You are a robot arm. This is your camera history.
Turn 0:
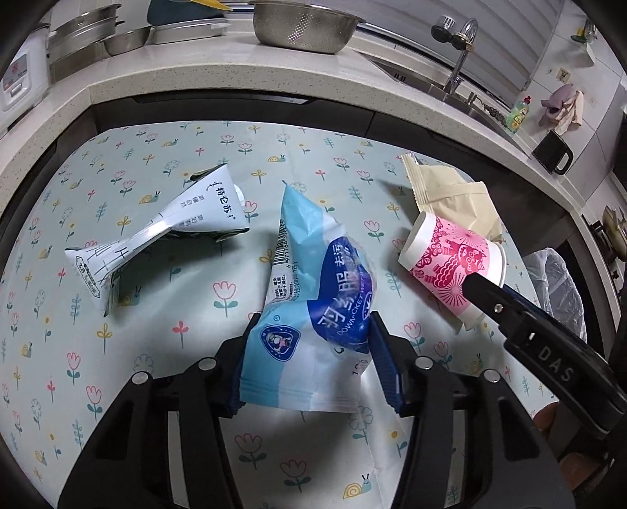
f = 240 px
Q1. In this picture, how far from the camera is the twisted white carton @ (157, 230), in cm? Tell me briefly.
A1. The camera is 9.7cm from the twisted white carton @ (157, 230).

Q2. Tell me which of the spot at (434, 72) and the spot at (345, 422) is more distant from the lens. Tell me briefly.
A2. The spot at (434, 72) lies farther out.

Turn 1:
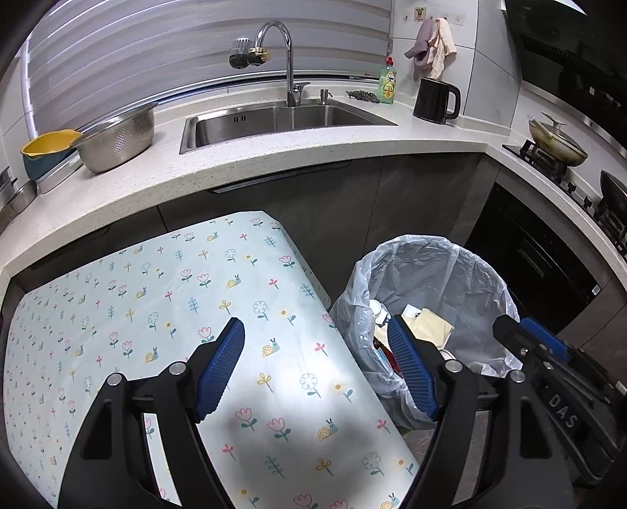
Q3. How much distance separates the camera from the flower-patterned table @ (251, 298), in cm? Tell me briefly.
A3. It's 26.4cm away.

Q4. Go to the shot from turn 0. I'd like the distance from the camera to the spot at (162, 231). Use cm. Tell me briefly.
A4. Depth: 9.9cm.

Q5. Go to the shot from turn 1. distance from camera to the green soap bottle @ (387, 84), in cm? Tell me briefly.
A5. That's 79.7cm.

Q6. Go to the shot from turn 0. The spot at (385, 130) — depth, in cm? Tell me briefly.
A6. Around 36.5cm.

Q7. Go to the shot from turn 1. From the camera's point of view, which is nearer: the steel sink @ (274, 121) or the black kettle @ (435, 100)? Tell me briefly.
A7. That would be the black kettle.

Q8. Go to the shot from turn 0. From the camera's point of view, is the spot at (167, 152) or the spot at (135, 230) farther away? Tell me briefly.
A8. The spot at (167, 152) is more distant.

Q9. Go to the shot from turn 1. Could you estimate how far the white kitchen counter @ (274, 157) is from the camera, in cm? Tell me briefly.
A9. Estimated at 40.4cm.

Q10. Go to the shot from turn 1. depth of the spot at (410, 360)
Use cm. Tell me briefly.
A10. About 8.7cm.

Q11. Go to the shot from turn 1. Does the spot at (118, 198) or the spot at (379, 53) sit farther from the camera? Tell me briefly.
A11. The spot at (379, 53) is farther.

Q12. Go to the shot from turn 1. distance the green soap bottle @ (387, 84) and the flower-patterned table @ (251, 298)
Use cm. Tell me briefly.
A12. approx 100.3cm

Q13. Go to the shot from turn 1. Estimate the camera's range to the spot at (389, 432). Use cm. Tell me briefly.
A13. The camera is 16.3cm from the spot at (389, 432).

